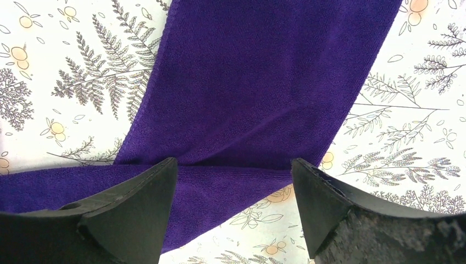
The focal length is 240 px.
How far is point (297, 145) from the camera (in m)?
0.197
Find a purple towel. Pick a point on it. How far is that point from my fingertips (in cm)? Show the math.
Where the fingertips would meet: at (233, 162), depth ≈ 14.9 cm
Purple towel: at (264, 62), depth ≈ 17.7 cm
Forward = object depth - fingertip depth = 17.7 - 14.9 = 2.8 cm
Right of the fingertips ≈ 2.3 cm
Down from the fingertips ≈ -7.1 cm
Distance = √(forward² + right² + down²) = √(2.8² + 2.3² + (-7.1)²) = 8.0 cm
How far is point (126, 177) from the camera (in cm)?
19.9
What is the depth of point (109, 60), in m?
0.179
